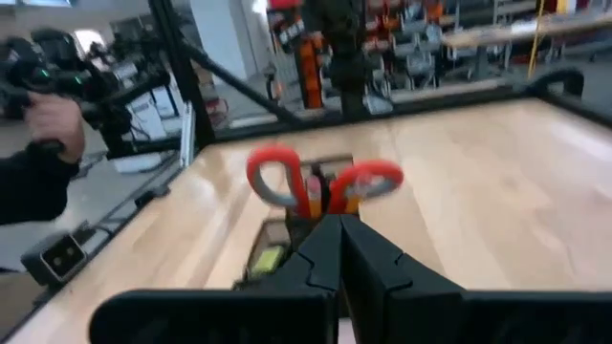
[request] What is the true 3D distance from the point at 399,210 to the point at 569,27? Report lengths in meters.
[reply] 2.398 metres
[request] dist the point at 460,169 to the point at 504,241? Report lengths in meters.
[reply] 0.155 metres
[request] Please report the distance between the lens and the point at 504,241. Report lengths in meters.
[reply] 0.296 metres
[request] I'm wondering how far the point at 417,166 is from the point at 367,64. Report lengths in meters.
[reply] 0.288 metres
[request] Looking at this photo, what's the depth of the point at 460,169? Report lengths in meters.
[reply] 0.431 metres
